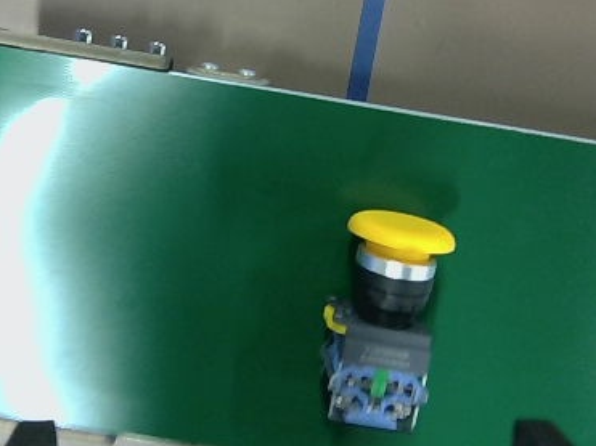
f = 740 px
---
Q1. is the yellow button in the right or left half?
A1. right

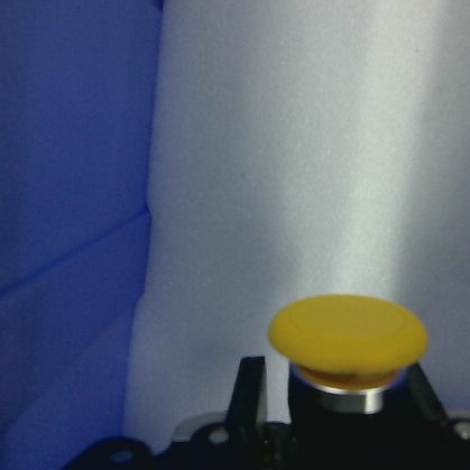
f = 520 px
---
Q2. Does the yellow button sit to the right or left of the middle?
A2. right

